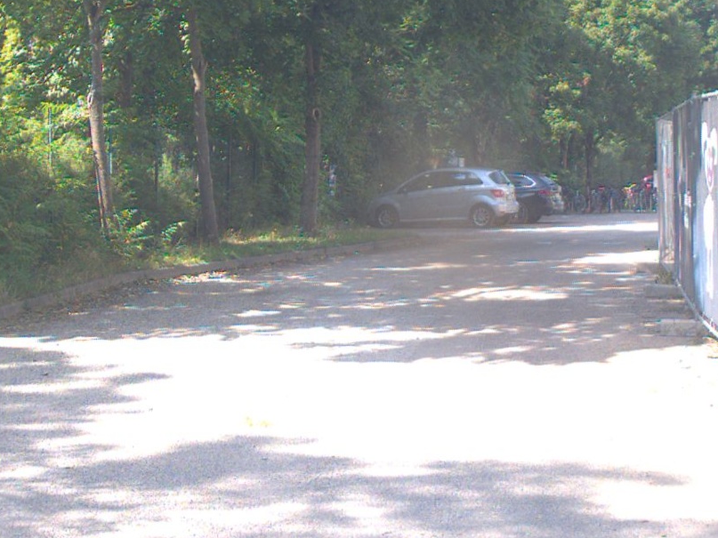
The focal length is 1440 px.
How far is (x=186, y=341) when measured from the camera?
12.6 meters

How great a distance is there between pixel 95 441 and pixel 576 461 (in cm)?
271

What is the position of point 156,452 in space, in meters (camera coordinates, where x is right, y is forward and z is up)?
(-1.12, 7.99, -0.96)

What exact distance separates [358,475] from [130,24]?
17.7 meters

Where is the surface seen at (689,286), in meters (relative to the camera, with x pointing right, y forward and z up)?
(3.29, 14.54, -0.16)

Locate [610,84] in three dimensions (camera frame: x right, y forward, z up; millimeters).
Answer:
(11675, 66955, 8164)

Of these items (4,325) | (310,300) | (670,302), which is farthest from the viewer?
(310,300)

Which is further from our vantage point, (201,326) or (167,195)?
(167,195)

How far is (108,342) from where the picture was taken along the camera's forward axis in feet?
41.2

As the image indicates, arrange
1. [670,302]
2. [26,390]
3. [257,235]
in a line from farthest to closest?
[257,235] → [670,302] → [26,390]

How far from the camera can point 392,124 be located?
130 ft

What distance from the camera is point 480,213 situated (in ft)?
129

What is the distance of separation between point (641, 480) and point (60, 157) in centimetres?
1356

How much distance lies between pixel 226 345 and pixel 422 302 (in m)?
3.78

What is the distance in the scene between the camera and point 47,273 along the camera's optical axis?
1590cm

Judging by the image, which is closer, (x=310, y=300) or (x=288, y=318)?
(x=288, y=318)

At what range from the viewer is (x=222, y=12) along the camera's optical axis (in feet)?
72.9

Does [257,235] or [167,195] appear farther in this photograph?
[257,235]

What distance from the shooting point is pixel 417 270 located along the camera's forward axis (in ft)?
66.3

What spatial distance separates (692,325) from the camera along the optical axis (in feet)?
41.8

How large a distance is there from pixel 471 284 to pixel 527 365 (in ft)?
22.0

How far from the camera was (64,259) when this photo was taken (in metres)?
17.3

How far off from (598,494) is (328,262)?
1539cm
